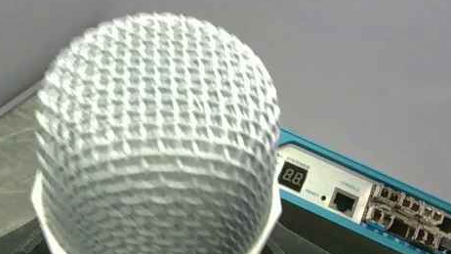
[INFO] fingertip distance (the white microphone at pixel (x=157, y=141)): 8.2cm
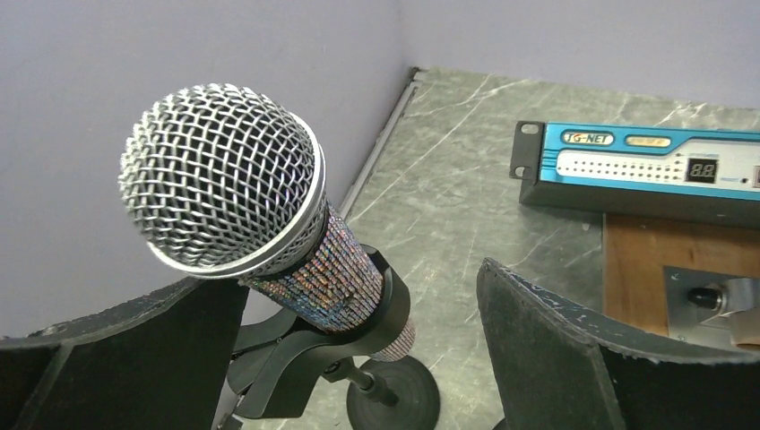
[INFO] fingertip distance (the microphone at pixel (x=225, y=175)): 7.2cm
